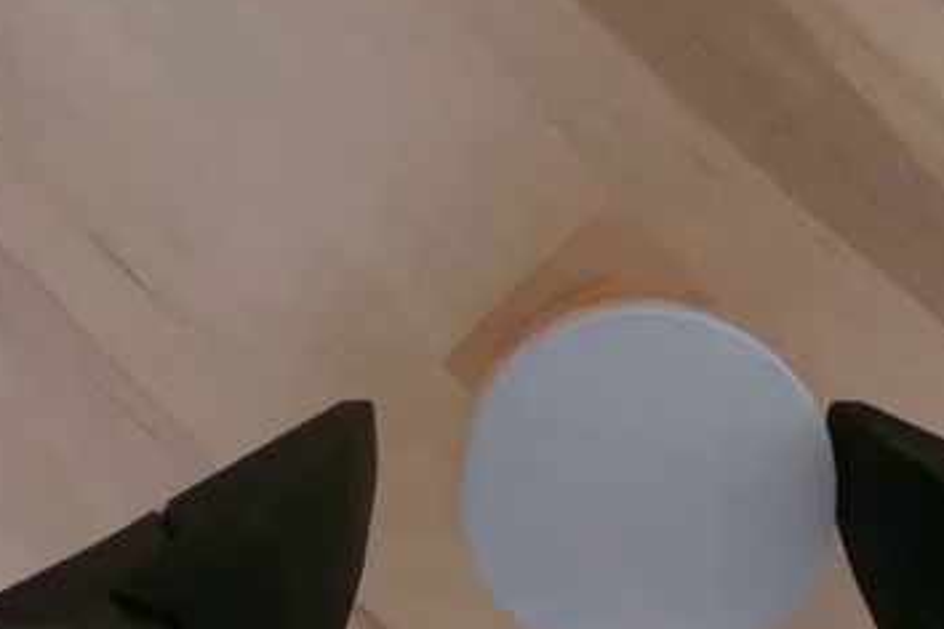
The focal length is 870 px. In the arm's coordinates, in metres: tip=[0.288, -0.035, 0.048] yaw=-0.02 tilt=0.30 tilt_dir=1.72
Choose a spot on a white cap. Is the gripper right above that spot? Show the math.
White cap: at (649, 486)
Where the gripper would land: (614, 429)
Gap right in the image: about 0.004 m
Gap up in the image: about -0.005 m
Image right, in the arm's axes = (cos(yaw), sin(yaw)) = (cos(-0.02), sin(-0.02)) = (1.000, -0.020)
Image up, in the arm's axes = (-sin(yaw), cos(yaw)) = (0.020, 1.000)
Move = gap right * image right + gap up * image up = 0.004 * (1.000, -0.020) + (-0.005) * (0.020, 1.000) = (0.004, -0.005) m
Target = tip + move = (0.288, -0.035) + (0.004, -0.005) = (0.292, -0.040) m
Distance to move = sqrt(0.004^2 + (-0.005)^2) = 0.006 m
Lined up (within 0.02 m)? 0.006 < 0.02, so yes
